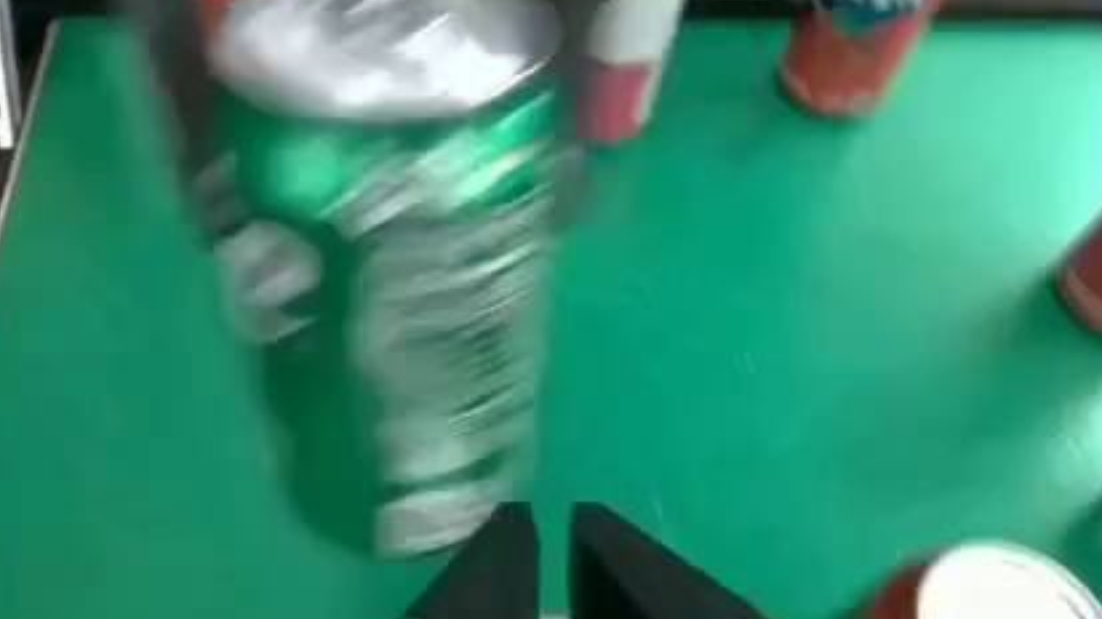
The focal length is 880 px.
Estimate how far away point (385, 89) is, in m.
0.141
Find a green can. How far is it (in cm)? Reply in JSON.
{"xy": [380, 174], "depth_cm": 14.4}
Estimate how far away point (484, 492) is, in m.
0.216
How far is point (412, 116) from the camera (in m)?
0.139
